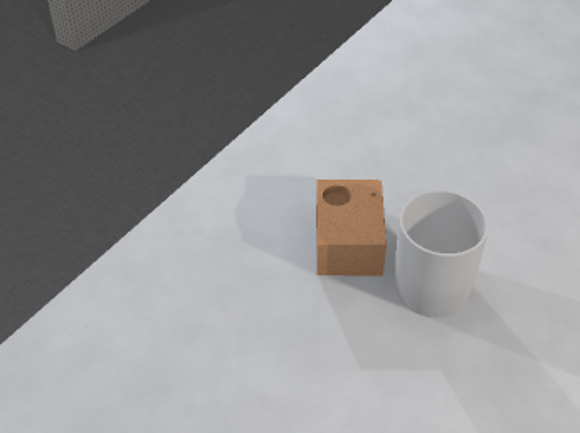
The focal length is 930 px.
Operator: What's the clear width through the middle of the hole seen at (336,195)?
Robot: 2.8 centimetres
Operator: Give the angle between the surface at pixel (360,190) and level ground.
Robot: 1°
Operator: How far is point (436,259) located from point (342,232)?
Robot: 11.3 centimetres
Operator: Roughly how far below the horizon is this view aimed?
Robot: 48°
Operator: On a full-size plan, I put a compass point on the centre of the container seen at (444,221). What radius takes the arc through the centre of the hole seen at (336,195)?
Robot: 12.2 centimetres
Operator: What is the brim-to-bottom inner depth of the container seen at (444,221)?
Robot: 9.4 centimetres
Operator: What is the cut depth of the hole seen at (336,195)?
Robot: 1.1 centimetres
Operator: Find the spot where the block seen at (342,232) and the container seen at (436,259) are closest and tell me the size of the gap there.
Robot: 1.0 centimetres
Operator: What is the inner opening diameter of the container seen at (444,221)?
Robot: 7.5 centimetres
